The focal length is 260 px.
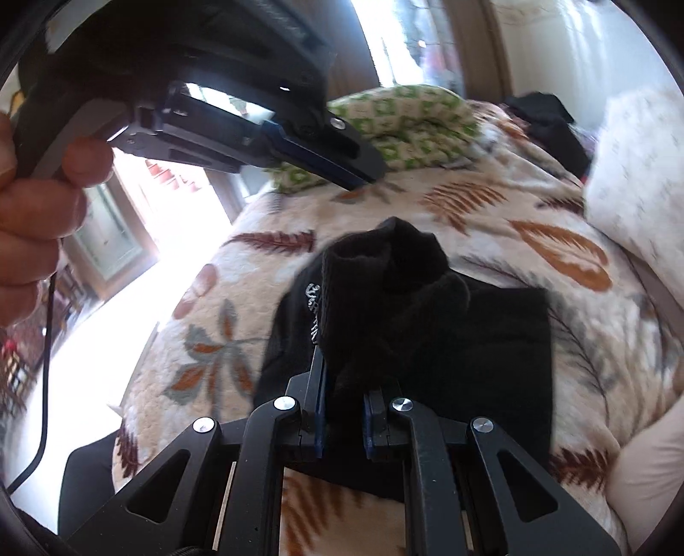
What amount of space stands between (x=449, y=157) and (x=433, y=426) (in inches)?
21.29

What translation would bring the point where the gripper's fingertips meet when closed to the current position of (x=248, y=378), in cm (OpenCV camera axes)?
(-9.1, 5.5, 10.3)

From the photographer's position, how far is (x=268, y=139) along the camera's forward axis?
0.340 feet

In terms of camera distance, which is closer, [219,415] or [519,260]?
[219,415]

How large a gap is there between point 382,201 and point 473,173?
0.194 m

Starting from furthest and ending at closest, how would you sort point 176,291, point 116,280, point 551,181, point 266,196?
point 116,280 > point 176,291 > point 266,196 > point 551,181

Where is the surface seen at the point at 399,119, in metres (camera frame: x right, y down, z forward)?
(0.112, -0.316, 0.421)

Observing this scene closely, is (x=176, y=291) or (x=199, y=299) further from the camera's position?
(x=176, y=291)

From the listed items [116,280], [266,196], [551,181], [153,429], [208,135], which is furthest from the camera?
[116,280]

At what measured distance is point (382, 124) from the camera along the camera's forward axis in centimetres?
42.7

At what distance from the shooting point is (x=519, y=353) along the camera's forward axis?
159 millimetres

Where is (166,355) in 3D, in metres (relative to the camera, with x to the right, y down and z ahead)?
(-0.232, 0.094, 0.286)

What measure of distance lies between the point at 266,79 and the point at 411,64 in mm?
1170

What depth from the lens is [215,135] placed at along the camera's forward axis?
3.88 inches

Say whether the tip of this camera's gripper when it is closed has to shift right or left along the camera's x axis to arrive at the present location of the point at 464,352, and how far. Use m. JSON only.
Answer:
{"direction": "right", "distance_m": 0.091}

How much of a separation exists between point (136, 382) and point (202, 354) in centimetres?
14.0

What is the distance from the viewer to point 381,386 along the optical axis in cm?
8.9

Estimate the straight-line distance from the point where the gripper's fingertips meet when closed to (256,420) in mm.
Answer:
67

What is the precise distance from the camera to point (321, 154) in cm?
10.1

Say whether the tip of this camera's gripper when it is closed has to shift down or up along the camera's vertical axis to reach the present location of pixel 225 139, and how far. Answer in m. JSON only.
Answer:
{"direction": "up", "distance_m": 0.106}

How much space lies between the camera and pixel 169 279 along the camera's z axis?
1.411 metres

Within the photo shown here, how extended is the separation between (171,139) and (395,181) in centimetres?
42.8

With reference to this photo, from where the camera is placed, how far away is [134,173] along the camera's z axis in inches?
57.41

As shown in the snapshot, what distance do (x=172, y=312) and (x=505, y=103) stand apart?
93.9 centimetres

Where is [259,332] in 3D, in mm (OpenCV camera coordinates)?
(-89, 52, 274)

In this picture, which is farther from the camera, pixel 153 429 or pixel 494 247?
pixel 494 247

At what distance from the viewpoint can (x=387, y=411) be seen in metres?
0.076
